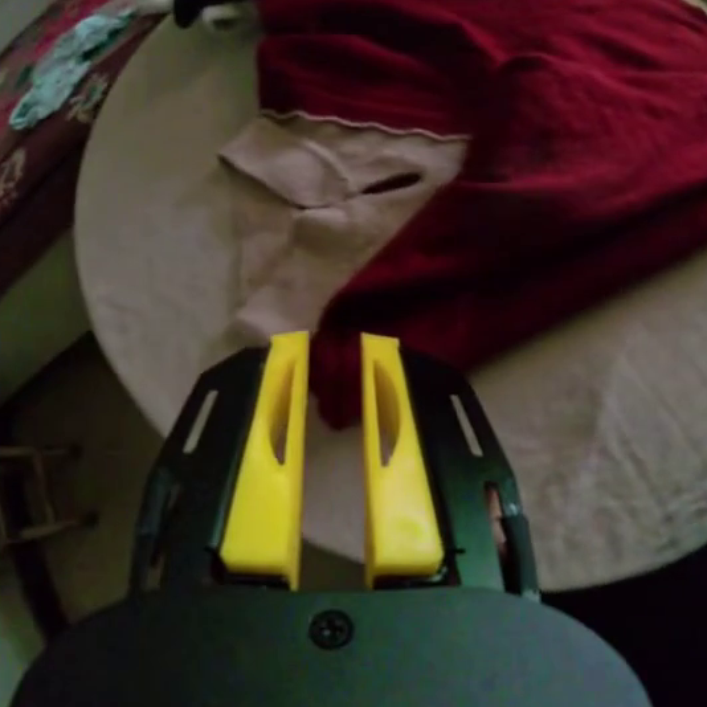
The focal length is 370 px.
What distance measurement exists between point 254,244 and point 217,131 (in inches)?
5.99

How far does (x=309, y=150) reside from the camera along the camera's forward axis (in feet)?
0.883

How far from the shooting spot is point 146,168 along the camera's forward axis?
32.4 centimetres

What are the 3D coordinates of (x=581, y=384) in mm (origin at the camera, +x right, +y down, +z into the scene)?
(144, 20, 209)

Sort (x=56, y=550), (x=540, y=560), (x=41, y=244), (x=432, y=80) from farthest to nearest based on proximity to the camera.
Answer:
(x=56, y=550) → (x=41, y=244) → (x=432, y=80) → (x=540, y=560)

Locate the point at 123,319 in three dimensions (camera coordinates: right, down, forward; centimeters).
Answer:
(-20.2, -2.9, 28.9)

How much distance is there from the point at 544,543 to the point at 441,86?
35.5cm

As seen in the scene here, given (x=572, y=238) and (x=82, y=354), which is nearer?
(x=572, y=238)

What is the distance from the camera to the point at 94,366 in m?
1.187

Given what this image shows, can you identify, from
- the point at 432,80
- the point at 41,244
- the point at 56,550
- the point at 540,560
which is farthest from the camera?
the point at 56,550

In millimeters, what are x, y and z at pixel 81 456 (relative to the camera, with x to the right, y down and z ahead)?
(-1021, 398, 1143)

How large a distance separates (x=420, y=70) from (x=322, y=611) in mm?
369

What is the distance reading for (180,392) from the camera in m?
0.262

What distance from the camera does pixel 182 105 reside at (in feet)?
1.099

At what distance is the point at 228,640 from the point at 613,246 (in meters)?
0.264

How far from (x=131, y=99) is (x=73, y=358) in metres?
1.233

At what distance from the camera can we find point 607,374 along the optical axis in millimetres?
206

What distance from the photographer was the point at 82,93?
1.670 feet

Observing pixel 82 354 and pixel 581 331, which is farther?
pixel 82 354

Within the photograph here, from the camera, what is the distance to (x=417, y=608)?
0.049 meters

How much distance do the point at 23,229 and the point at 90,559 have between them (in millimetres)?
1210

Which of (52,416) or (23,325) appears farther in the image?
(52,416)

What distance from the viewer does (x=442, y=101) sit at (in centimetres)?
26.3
